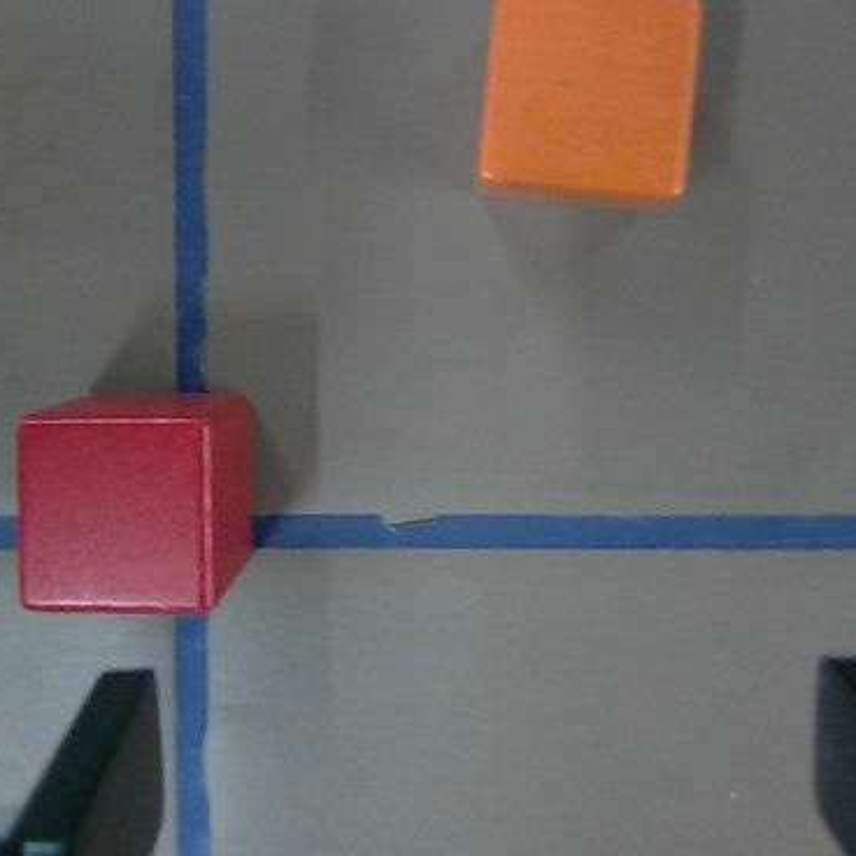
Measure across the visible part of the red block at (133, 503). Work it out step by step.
True size ≈ 6.0 cm
Edges: (19, 503), (254, 503)
Size in the image = 254 - 19 = 235 px
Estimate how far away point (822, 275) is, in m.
0.28
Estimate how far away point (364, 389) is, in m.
0.29
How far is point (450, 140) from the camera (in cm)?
28.6
